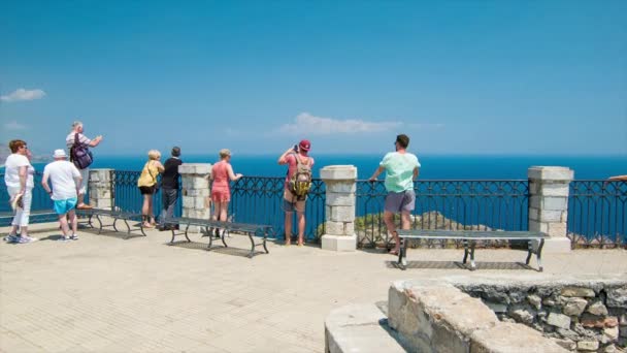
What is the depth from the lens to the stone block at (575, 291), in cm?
467.2
